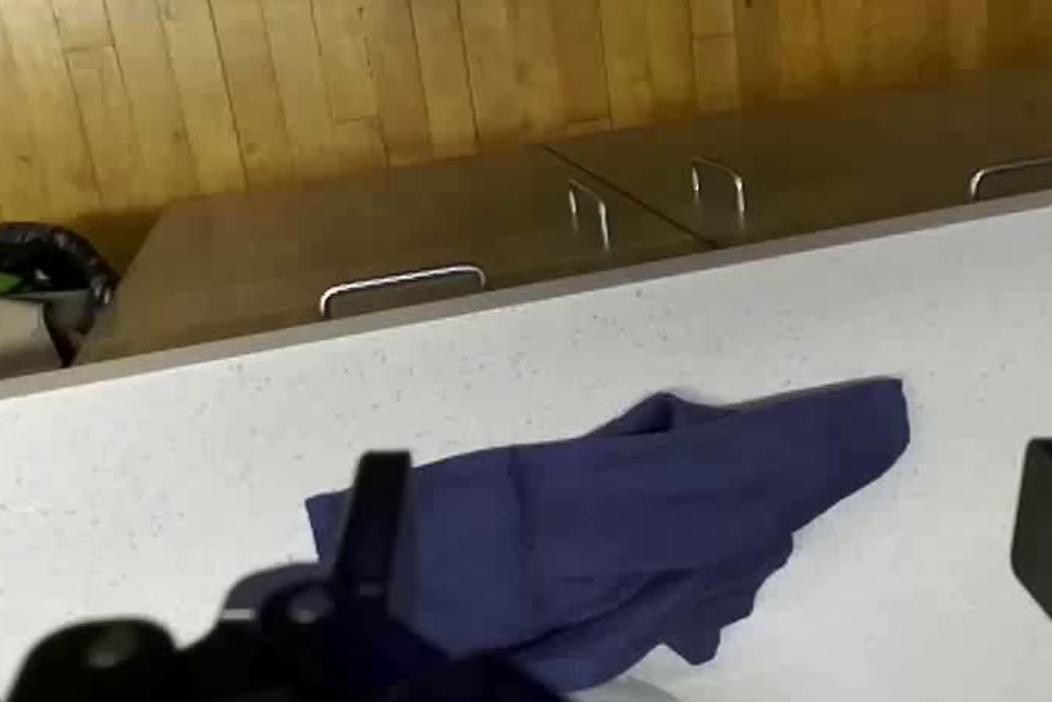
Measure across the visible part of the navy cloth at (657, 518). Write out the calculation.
True size ≈ 15.4 cm
Edge pixels: (633, 406), (689, 660)
Size in pixels = sqrt((689 - 633)^2 + (660 - 406)^2) = 260 px
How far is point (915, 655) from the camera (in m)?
0.70
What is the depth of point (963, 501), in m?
0.68
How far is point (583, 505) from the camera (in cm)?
59.0
